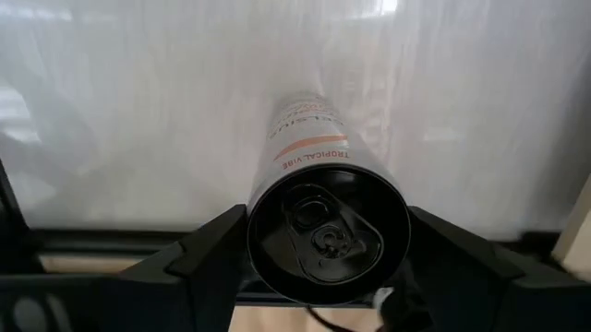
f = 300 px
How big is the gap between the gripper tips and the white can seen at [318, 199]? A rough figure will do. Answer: Something like 2 centimeters.
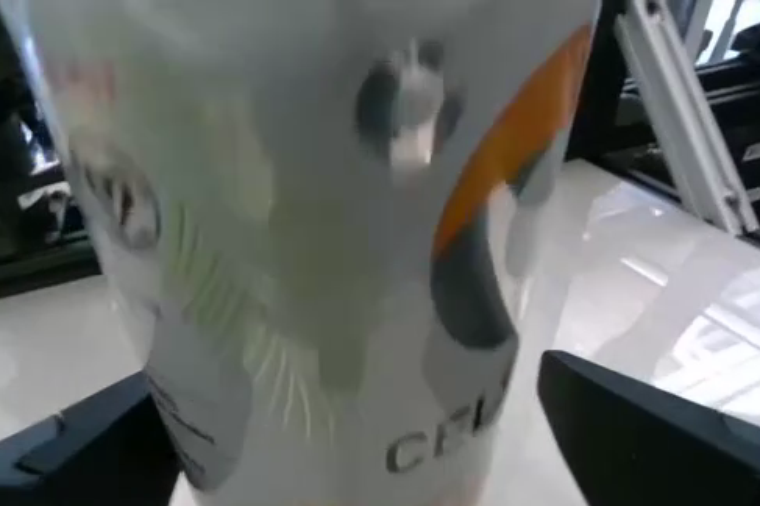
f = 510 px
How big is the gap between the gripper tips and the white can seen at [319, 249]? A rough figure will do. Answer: Something like 6 centimeters.
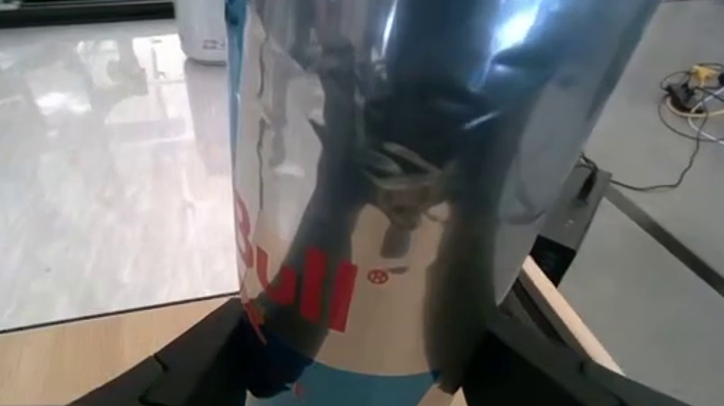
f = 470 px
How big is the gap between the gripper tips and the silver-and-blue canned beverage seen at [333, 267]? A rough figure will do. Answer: Something like 4 centimeters.
